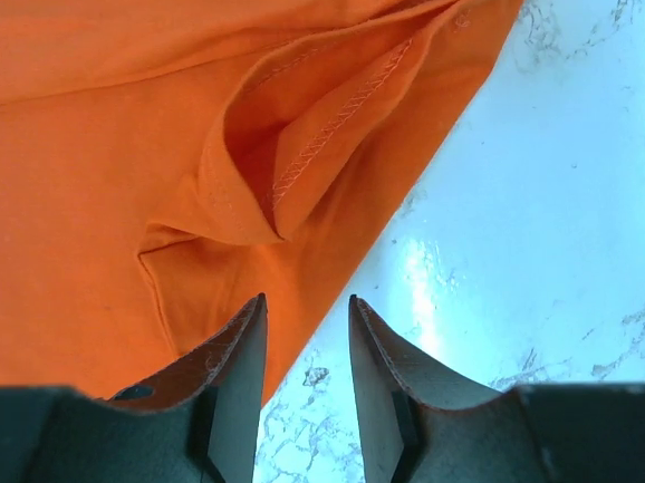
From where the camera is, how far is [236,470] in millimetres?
89

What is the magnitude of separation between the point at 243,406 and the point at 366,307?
5.0 centimetres

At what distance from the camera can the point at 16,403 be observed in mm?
32

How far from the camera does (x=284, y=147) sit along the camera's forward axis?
0.561 feet

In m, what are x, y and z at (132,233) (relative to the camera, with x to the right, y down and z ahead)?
(-0.085, -0.003, 0.193)

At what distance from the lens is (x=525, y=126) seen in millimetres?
178

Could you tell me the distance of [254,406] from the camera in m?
0.116

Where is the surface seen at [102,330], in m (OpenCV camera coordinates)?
(-0.103, 0.042, 0.199)

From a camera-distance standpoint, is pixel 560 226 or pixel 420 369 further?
pixel 560 226

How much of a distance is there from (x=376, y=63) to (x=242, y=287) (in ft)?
0.351

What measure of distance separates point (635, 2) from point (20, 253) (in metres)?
0.281

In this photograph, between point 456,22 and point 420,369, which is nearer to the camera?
point 420,369

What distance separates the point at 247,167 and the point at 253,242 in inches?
1.22

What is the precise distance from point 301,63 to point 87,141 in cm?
10.1

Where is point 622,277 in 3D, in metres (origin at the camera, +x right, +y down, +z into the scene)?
(0.124, 0.015, 0.181)

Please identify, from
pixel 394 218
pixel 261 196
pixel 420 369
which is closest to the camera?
pixel 420 369

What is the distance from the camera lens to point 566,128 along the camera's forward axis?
0.177 m

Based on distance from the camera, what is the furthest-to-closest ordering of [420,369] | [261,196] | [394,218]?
[394,218], [261,196], [420,369]

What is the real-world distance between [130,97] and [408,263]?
0.458 feet

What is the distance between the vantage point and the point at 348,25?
0.165 metres

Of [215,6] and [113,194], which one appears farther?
[113,194]

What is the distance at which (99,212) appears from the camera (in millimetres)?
193

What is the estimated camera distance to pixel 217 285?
0.187m
